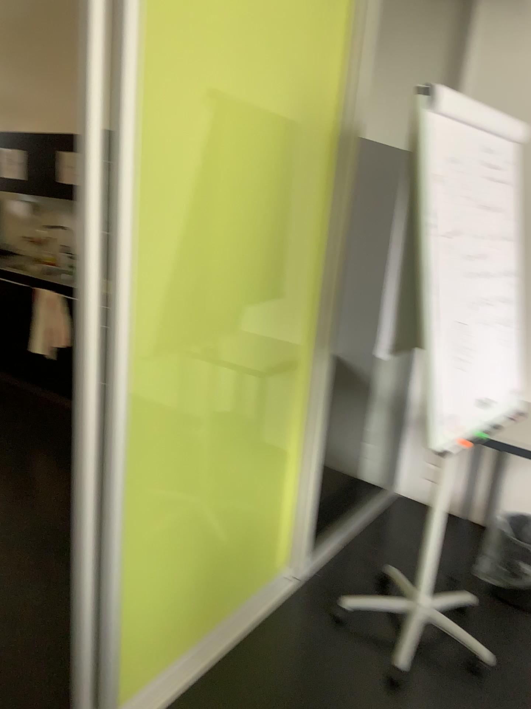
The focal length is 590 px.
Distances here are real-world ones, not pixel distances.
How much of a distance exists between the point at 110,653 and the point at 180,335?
0.93 meters

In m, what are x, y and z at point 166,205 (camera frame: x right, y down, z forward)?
(-0.25, -0.35, 1.48)

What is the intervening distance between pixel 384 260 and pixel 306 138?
1.33 m

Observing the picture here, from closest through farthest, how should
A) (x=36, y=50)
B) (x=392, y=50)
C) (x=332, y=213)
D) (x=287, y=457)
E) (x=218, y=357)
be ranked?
(x=218, y=357) → (x=332, y=213) → (x=287, y=457) → (x=392, y=50) → (x=36, y=50)

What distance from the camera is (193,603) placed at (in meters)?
2.05

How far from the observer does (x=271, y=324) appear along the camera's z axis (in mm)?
1968

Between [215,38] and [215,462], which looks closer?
[215,38]

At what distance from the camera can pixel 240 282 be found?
1854 mm

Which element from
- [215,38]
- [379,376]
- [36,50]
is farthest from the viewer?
[36,50]

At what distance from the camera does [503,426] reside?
2.27 meters

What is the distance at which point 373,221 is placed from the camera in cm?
315

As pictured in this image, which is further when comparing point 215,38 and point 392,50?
point 392,50

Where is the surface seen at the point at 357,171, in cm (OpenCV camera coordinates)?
(47, -89, 301)

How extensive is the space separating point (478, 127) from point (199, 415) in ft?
4.06

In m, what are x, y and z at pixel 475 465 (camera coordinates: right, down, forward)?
(1.11, 0.62, 3.10)

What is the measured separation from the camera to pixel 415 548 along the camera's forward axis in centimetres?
290

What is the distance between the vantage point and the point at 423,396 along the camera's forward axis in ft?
10.4

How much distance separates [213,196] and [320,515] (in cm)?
195

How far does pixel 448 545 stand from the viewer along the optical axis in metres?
2.94

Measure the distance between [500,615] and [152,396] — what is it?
5.96 ft

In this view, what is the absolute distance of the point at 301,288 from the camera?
2.07m

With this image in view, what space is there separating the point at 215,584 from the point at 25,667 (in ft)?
2.22

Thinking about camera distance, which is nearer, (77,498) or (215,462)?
(77,498)
